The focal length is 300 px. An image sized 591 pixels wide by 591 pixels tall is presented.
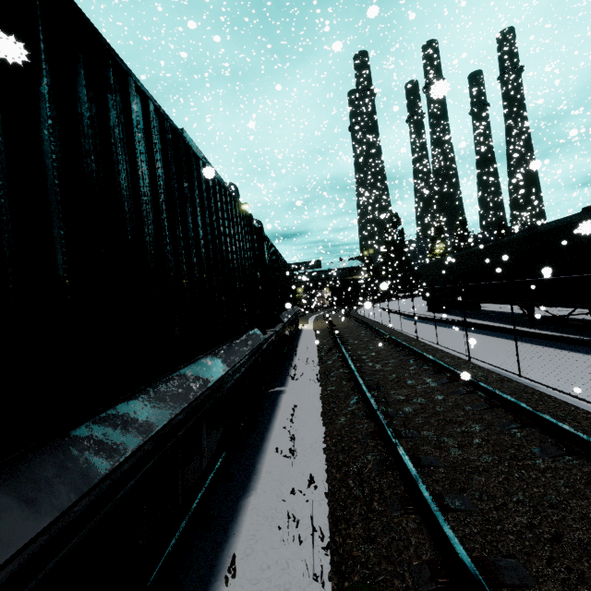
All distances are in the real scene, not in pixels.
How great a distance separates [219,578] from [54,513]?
6.30ft

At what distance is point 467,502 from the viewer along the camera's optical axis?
288 centimetres

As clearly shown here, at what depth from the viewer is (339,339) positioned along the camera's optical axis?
13.6 metres

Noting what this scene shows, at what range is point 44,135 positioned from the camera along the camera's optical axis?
4.78 feet

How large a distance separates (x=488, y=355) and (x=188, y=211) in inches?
417

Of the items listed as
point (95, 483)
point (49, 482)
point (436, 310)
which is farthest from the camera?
point (436, 310)

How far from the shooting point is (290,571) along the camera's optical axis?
2408 millimetres

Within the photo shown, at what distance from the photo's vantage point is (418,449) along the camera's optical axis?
12.9 feet

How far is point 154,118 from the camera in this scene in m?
2.61

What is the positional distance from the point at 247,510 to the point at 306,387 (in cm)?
425

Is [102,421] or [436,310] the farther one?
[436,310]

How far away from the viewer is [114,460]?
143cm

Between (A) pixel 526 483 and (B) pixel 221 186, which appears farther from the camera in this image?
(B) pixel 221 186

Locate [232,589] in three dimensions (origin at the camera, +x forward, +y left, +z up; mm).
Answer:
(2246, 481, -2236)

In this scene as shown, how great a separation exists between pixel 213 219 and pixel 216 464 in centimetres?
314

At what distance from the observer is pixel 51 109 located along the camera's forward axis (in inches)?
61.1

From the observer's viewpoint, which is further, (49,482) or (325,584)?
(325,584)

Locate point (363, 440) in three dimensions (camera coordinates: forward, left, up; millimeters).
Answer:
(4316, -991, -2111)

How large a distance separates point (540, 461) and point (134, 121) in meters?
5.32

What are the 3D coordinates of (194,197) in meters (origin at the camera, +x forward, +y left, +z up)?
(3.36, 1.15, 1.12)

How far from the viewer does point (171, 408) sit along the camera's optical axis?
2033 mm

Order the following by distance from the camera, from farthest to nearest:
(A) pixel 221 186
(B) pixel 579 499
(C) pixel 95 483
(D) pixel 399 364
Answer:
(D) pixel 399 364
(A) pixel 221 186
(B) pixel 579 499
(C) pixel 95 483

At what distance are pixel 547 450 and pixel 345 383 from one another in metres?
3.94
